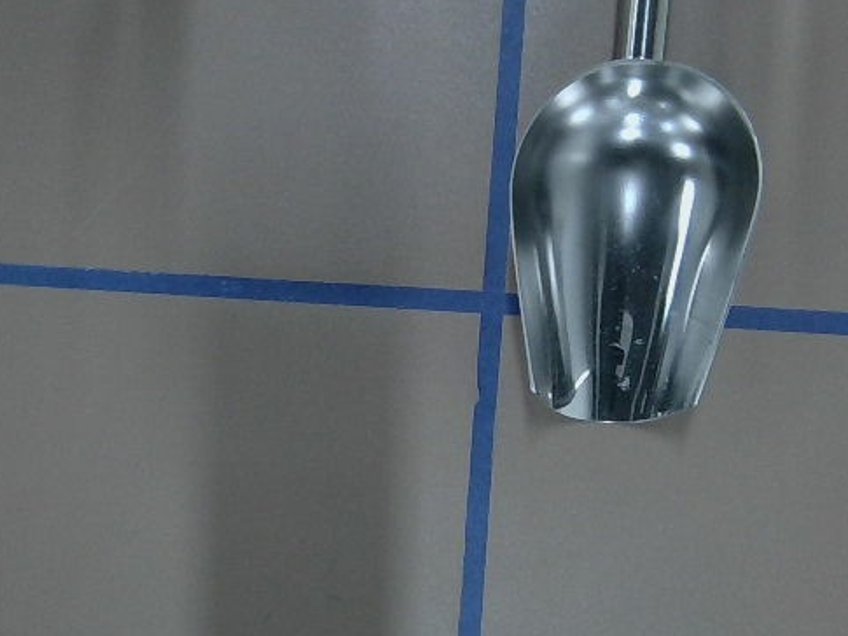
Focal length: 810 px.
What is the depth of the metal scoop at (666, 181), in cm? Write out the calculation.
Real size ≈ 9.9 cm
Endpoints: (513, 181), (761, 181)
Size in pixels = 761 - 513 = 248 px
Distance from the camera = focal length · real size / size in pixels = 810 · 9.9 / 248 = 32.3 cm
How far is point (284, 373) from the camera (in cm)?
37.1
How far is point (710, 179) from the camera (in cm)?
32.1
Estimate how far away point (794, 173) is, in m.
0.351
